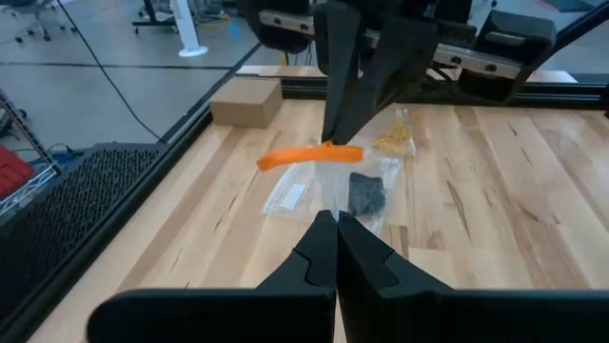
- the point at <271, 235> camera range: 38 centimeters
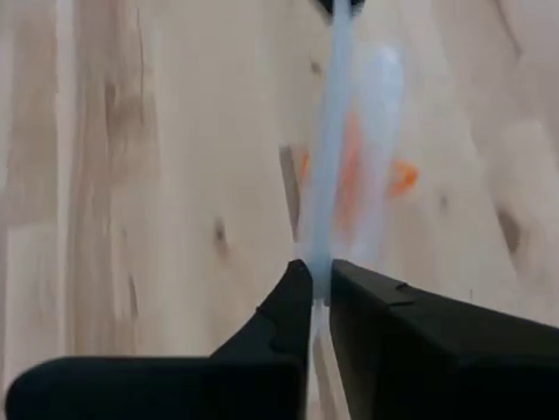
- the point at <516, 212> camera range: 24 centimeters
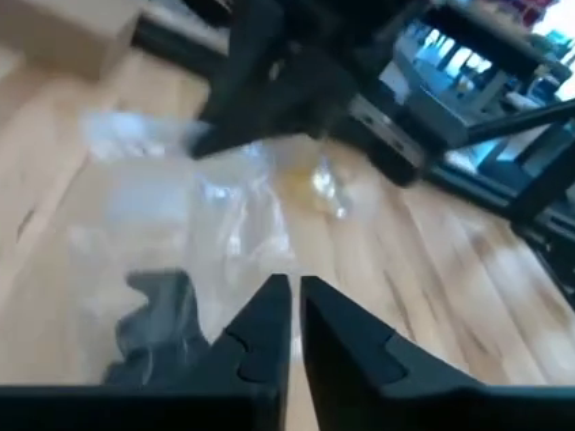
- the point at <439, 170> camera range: 66 centimeters
